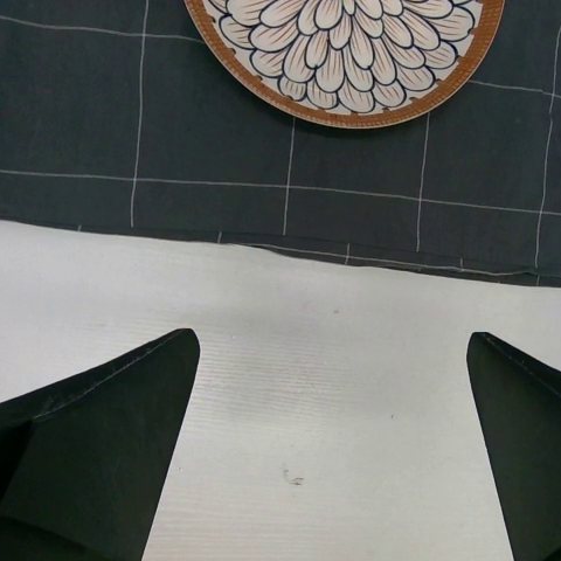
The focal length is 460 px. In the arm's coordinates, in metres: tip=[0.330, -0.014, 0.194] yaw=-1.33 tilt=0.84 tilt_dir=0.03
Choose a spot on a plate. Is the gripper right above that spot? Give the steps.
Plate: at (345, 53)
Where the gripper would land: (284, 296)
Error right in the image: about 0.038 m
Error up in the image: about 0.164 m
Image right, in the arm's axes = (cos(yaw), sin(yaw)) = (cos(-1.33), sin(-1.33)) = (0.238, -0.971)
Image up, in the arm's axes = (-sin(yaw), cos(yaw)) = (0.971, 0.238)
Move = error right * image right + error up * image up = 0.038 * (0.238, -0.971) + 0.164 * (0.971, 0.238) = (0.168, 0.002) m
New position = tip + move = (0.330, -0.014) + (0.168, 0.002) = (0.498, -0.012) m
Length of the move = sqrt(0.168^2 + 0.002^2) = 0.168 m
Lined up (within 0.02 m)? 0.168 >= 0.02, so no
